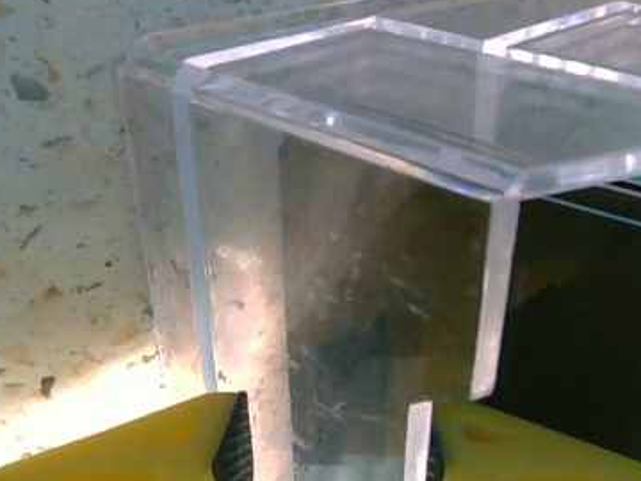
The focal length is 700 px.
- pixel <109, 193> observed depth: 8.7 cm
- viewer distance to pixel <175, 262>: 9.6 cm
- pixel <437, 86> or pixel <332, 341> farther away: Pixel <332, 341>
